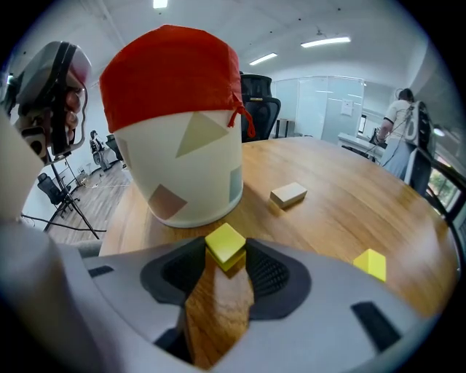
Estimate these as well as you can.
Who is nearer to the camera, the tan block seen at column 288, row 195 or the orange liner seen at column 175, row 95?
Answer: orange liner
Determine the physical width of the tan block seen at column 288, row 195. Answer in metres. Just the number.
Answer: 0.035
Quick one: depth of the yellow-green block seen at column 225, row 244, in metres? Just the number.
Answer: 0.088
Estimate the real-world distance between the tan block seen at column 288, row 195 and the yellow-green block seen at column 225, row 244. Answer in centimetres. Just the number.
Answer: 12.8
